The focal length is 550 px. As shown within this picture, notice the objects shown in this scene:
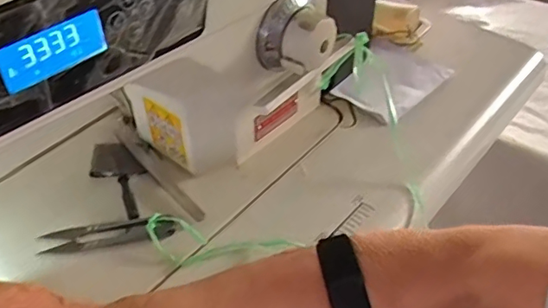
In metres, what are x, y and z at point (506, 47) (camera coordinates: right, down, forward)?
(0.235, -0.108, 0.553)

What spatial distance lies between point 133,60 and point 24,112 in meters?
0.067

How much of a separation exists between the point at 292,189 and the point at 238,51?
121 millimetres

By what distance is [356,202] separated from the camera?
42.7 centimetres

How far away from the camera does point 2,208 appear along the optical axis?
1.409 ft

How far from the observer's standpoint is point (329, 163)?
1.503 feet

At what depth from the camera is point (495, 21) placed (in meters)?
0.894

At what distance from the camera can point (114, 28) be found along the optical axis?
0.975ft

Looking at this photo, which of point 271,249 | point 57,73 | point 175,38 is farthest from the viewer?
point 271,249

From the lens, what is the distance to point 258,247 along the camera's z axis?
396 millimetres

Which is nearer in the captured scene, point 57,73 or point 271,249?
point 57,73

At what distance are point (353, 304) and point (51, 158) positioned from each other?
0.297m

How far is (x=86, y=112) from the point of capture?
49.6 cm

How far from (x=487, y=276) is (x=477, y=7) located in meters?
0.722

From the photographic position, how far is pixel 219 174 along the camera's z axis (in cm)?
45.1

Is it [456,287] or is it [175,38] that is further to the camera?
[175,38]

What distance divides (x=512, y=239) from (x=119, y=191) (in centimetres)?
28.4

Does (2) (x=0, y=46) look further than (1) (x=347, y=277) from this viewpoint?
No

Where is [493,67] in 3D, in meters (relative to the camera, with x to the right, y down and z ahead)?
(0.239, -0.094, 0.593)

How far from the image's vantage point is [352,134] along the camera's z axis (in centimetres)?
48.1

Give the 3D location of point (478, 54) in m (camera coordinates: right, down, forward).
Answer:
(0.220, -0.107, 0.587)

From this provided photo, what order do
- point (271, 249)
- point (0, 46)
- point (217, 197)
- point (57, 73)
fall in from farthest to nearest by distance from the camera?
point (217, 197), point (271, 249), point (57, 73), point (0, 46)

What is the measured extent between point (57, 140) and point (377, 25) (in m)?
0.330
